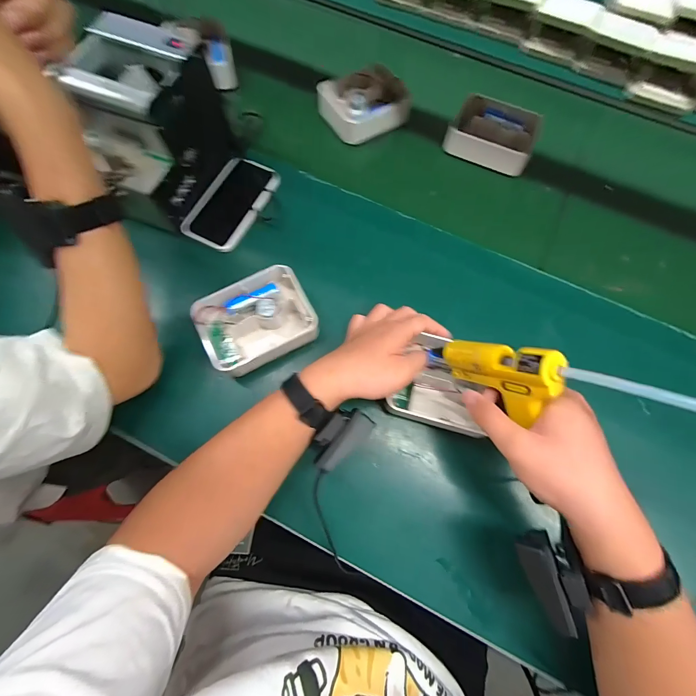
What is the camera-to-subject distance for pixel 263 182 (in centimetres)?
47.9

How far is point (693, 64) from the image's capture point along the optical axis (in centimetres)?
53.0

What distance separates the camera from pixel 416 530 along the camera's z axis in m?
0.360

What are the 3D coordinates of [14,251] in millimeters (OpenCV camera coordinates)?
(-543, -157, 534)

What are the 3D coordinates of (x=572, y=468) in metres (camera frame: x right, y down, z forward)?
(0.171, 0.092, 0.250)

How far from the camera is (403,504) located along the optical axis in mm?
369

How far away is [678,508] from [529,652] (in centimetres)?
27.0

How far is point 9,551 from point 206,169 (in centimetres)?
134.0

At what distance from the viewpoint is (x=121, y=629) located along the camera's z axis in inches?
9.37

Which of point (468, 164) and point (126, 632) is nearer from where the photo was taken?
point (126, 632)

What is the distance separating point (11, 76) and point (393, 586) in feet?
1.734

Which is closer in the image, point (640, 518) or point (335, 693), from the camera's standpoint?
point (640, 518)

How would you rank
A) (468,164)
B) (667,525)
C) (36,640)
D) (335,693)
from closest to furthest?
(36,640) → (335,693) → (667,525) → (468,164)

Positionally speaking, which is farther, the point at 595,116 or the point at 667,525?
the point at 595,116

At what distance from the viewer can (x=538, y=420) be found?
28.2cm

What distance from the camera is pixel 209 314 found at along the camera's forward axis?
0.394 meters

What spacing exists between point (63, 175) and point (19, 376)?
169 mm

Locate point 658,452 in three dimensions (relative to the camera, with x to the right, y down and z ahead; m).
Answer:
(0.422, 0.142, 0.445)

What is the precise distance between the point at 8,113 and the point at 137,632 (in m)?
0.381

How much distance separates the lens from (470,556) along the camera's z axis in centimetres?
35.4

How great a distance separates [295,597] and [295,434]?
25.1cm

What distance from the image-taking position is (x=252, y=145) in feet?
1.617

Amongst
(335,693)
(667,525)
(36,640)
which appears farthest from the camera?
(667,525)
